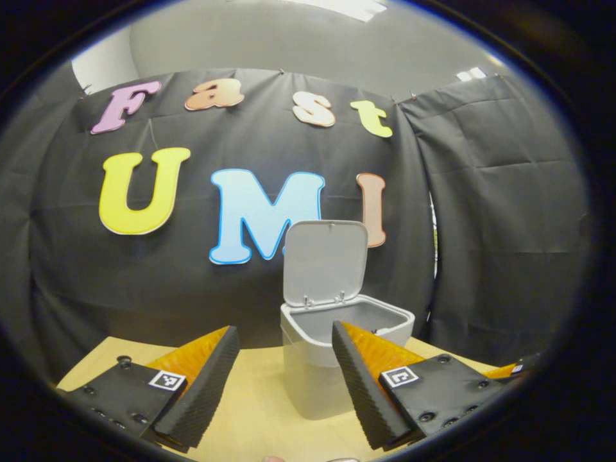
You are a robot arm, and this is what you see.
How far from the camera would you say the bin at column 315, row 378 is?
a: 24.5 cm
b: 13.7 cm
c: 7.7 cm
a: 24.5 cm
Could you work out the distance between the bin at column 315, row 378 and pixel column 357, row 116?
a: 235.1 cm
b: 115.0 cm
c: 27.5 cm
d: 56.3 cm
b: 115.0 cm
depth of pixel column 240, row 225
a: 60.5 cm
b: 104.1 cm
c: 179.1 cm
a: 60.5 cm
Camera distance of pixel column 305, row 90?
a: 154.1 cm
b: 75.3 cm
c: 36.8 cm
b: 75.3 cm
